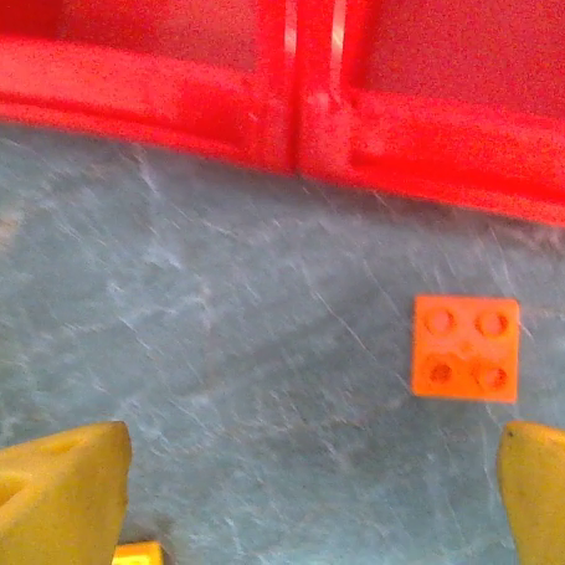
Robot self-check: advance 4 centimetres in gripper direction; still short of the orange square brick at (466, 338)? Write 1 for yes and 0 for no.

1

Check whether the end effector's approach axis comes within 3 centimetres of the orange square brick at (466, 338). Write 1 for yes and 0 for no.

0

